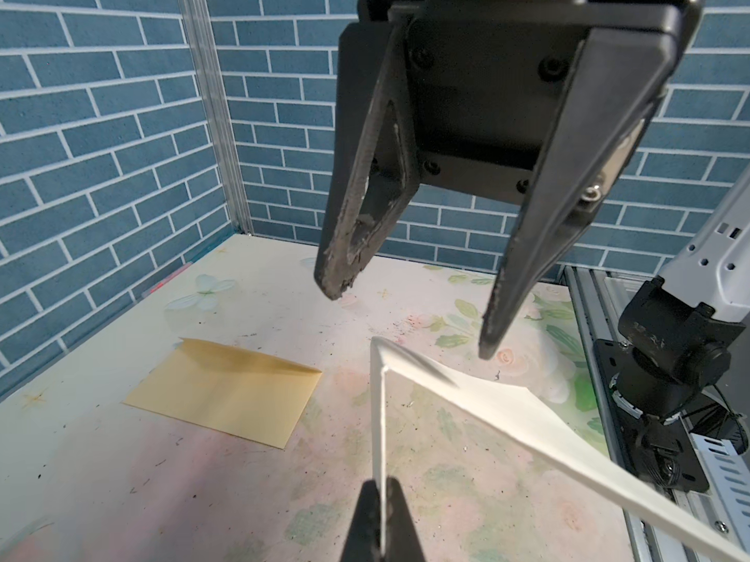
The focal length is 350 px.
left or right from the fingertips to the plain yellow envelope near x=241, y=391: Left.
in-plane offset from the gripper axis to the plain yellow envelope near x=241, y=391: Left: 17.1 cm; down: 21.8 cm.
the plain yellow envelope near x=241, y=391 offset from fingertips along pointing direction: 28.7 cm.
